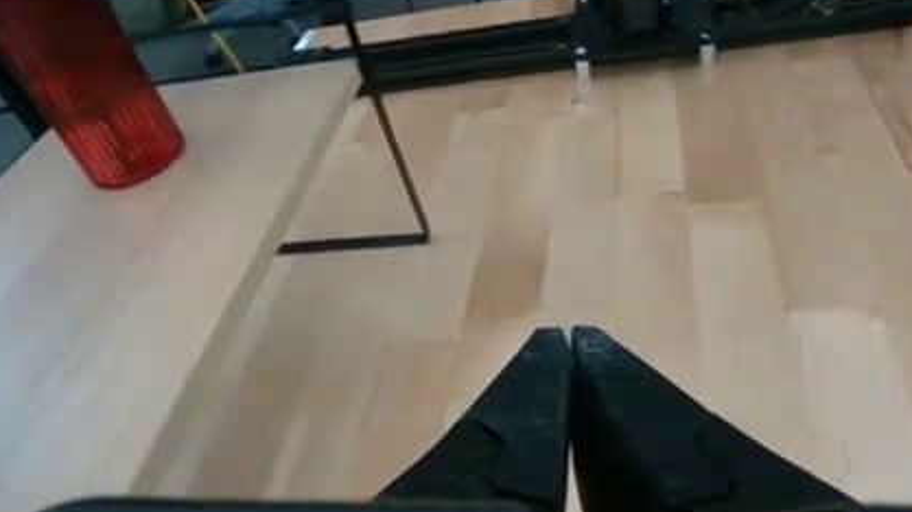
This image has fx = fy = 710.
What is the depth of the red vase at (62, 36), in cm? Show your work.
Actual size ≈ 5.2 cm
Edge pixels: (14, 71), (109, 4)
Size in the image = √((109 - 14)² + (71 - 4)²) = 116 px
Distance = focal length · actual size / size in the image = 710 · 5.2 / 116 = 31.8 cm
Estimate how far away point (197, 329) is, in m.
0.27
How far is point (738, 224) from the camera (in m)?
0.45
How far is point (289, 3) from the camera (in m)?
2.82
